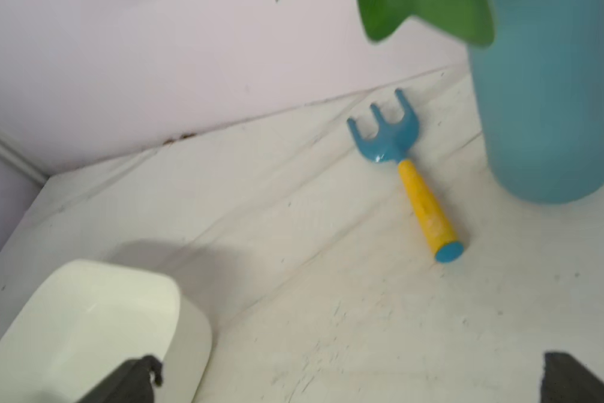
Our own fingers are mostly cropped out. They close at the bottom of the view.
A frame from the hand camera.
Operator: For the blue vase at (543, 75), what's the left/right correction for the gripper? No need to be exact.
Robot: 12 centimeters right.
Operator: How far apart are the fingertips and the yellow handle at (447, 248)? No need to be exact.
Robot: Around 25 centimeters, I'd say.
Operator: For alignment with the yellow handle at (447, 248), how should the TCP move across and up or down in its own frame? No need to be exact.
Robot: Move 8 centimeters right and 13 centimeters down.
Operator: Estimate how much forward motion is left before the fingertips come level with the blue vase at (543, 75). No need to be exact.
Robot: 17 centimeters ahead.
